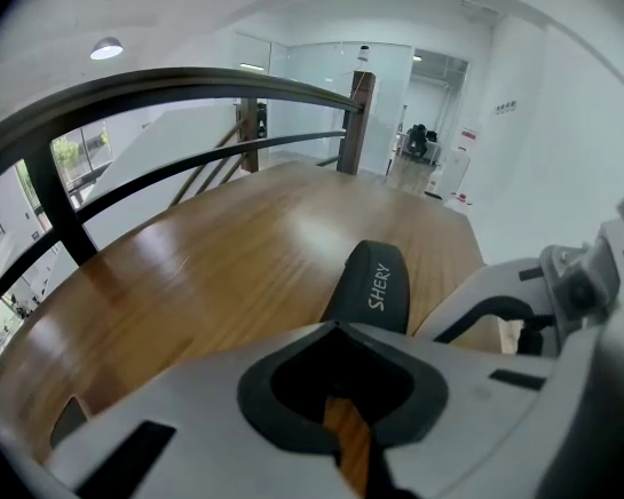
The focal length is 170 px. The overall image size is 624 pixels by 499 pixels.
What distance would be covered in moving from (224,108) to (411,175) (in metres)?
3.628

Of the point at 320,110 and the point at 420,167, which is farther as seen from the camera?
the point at 420,167

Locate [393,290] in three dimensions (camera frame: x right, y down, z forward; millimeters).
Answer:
(67, 35, 133)

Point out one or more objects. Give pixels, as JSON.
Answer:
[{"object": "black glasses case", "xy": [378, 284]}]

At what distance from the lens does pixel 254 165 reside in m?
2.118

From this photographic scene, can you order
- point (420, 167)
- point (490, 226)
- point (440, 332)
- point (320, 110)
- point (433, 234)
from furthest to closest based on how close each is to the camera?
point (420, 167) → point (320, 110) → point (490, 226) → point (433, 234) → point (440, 332)

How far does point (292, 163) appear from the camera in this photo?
56.8 cm

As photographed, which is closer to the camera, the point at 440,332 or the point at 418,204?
the point at 440,332

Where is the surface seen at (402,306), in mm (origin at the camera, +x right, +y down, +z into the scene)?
(72, 47, 126)

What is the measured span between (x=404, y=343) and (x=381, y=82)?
142.56 inches

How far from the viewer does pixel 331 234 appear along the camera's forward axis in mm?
276

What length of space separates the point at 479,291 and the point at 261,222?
0.293 meters

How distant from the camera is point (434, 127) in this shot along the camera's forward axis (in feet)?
11.831

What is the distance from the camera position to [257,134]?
1889 mm

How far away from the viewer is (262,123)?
3394 mm

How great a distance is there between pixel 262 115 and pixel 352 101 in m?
3.331

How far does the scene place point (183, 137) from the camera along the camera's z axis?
4.498 ft

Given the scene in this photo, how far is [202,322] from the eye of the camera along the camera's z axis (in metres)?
0.160
